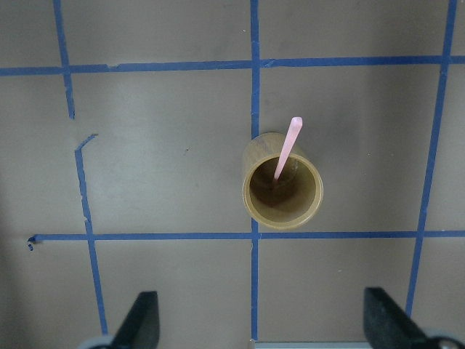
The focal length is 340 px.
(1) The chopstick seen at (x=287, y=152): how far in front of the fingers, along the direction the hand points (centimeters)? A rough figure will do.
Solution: 15 cm
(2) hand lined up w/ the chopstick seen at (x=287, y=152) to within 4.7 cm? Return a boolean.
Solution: False
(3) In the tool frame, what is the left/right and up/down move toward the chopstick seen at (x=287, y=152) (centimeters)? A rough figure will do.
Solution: Right 3 cm / up 7 cm
